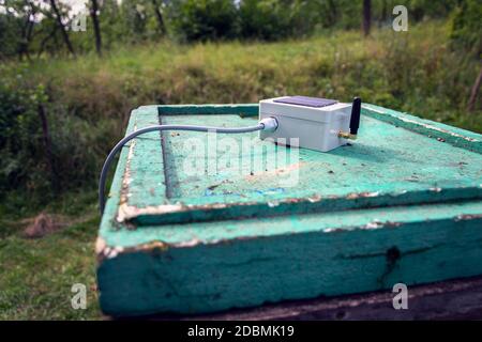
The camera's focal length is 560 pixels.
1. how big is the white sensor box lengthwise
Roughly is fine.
112mm.
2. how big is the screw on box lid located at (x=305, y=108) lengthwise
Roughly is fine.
112mm.
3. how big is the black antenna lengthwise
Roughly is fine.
47mm.
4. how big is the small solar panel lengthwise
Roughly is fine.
81mm.
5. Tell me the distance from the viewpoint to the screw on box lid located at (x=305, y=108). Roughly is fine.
686mm.
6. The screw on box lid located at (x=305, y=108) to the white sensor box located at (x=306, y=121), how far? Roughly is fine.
17mm.
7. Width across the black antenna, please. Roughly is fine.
9mm.
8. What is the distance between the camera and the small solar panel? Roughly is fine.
718mm.
